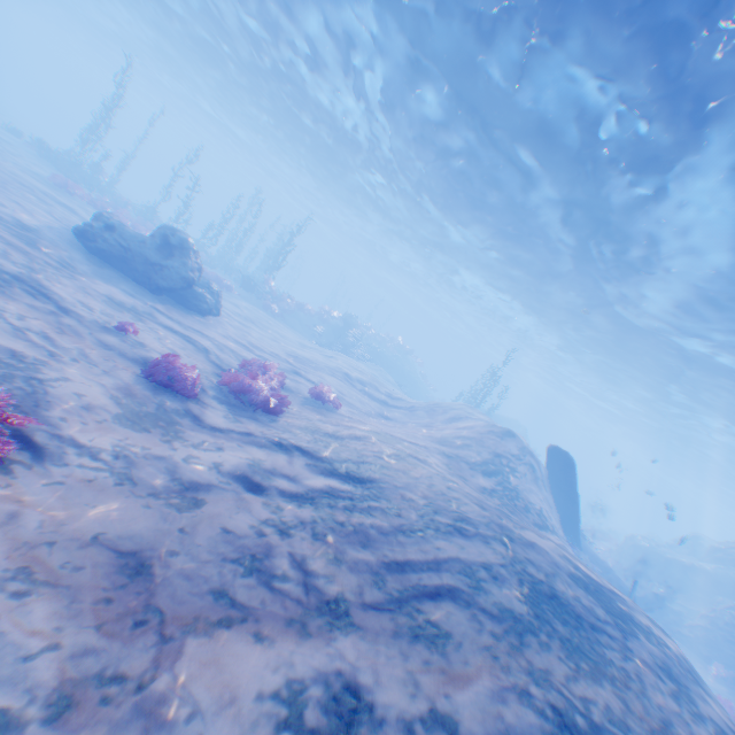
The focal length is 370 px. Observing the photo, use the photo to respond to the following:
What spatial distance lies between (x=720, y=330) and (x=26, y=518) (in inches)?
946

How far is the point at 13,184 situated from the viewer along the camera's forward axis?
13.8 m

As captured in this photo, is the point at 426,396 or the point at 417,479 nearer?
the point at 417,479

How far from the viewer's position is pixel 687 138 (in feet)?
33.6

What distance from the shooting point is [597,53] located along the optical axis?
973cm

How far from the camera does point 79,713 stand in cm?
237

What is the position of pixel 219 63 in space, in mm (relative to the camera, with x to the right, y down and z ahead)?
(-10667, -21956, 26562)

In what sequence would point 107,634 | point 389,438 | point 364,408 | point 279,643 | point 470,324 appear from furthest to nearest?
point 470,324 > point 364,408 > point 389,438 > point 279,643 > point 107,634

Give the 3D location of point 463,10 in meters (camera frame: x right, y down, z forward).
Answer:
(2.89, -10.74, 11.07)

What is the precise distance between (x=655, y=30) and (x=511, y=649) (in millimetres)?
12787

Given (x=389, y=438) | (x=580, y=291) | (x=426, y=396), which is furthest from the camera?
(x=426, y=396)

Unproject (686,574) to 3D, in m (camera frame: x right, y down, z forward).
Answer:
(20.03, 13.03, 23.09)

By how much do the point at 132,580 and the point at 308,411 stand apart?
7159mm

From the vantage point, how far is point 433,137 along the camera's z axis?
58.6 feet

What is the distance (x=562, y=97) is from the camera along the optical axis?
37.9 ft

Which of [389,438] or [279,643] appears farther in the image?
[389,438]

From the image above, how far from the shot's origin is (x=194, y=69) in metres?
31.1

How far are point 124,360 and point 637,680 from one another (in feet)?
30.2

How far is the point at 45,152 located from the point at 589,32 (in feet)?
101

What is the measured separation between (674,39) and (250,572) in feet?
44.3

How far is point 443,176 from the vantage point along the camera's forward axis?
67.5 ft

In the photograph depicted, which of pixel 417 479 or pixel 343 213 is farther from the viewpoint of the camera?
pixel 343 213

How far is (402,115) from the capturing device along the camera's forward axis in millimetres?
17891
